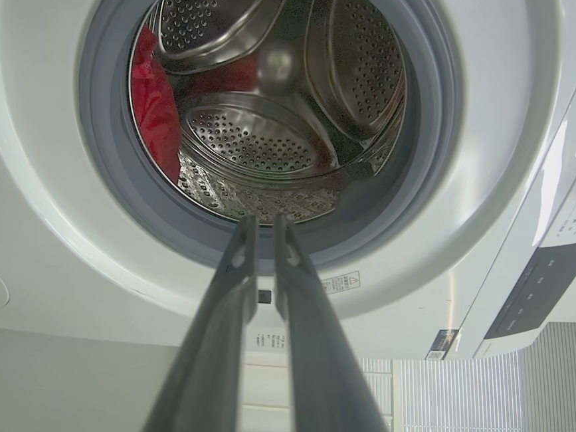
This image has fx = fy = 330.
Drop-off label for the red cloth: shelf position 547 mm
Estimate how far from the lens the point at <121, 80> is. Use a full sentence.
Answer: The distance between the lens and the point at <121, 80> is 13.0 inches.
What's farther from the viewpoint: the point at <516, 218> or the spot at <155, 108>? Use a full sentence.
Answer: Between the point at <516, 218> and the spot at <155, 108>, the object deeper in the scene is the spot at <155, 108>.
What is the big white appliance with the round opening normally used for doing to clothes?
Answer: Washing
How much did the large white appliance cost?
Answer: The photo can't tell us what the appliance cost.
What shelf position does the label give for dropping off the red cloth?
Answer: The label gives a shelf position of 547 mm.
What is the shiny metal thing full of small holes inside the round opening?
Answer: It is the drum of a washing machine.
